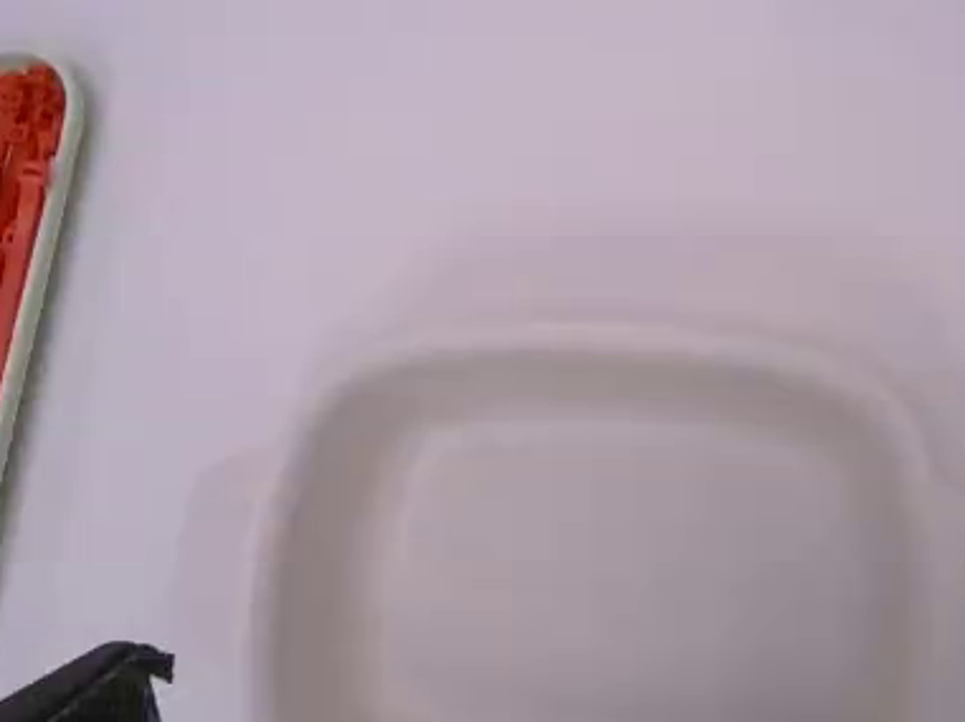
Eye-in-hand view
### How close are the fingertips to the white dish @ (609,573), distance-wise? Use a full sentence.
The gap from the gripper tips to the white dish @ (609,573) is around 0.213 meters.

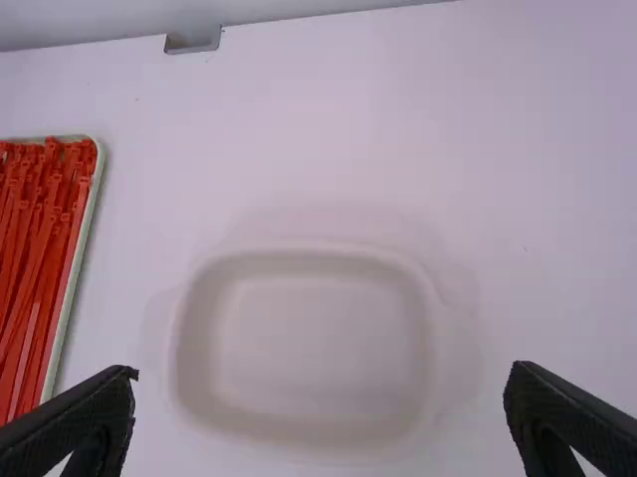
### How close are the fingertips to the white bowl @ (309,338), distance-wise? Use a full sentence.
The gap from the gripper tips to the white bowl @ (309,338) is around 0.213 meters.

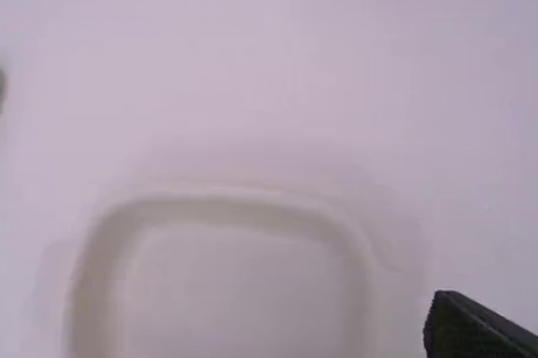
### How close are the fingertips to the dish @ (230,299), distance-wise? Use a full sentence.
The gap from the gripper tips to the dish @ (230,299) is around 0.221 meters.

